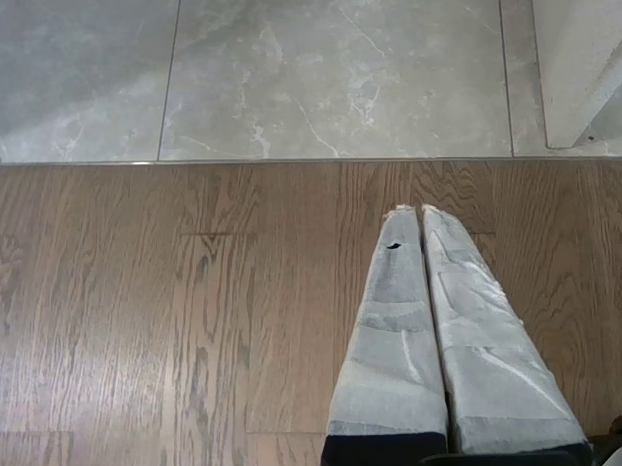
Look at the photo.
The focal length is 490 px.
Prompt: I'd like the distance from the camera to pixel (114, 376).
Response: 31.3 in

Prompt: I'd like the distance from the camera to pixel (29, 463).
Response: 30.5 in

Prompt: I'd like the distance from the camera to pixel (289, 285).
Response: 31.4 in

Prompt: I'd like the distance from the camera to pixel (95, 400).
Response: 31.0 in

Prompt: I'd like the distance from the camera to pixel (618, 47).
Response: 21.6 in

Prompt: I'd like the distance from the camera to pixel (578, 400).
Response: 26.8 in

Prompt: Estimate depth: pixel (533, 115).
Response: 32.5 in

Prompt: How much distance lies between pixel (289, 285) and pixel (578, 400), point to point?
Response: 18.8 in

